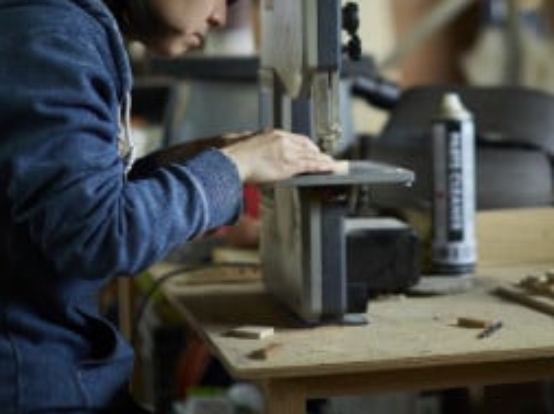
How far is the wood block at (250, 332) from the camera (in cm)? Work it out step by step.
Edge pixels: (227, 330), (274, 333)
Actual size ~ 6.9 cm
Size in the image = sqrt((274 - 227)**2 + (333 - 330)**2) = 47 px
Focal length ~ 1580 px
Depth = focal length * actual size / size in the image = 1580 * 6.9 / 47 = 232.0 cm
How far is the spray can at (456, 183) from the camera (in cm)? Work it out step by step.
Edge pixels: (453, 91), (453, 274)
Actual size ~ 32.0 cm
Size in the image = 274 - 91 = 183 px
Depth = focal length * actual size / size in the image = 1580 * 32.0 / 183 = 276.3 cm
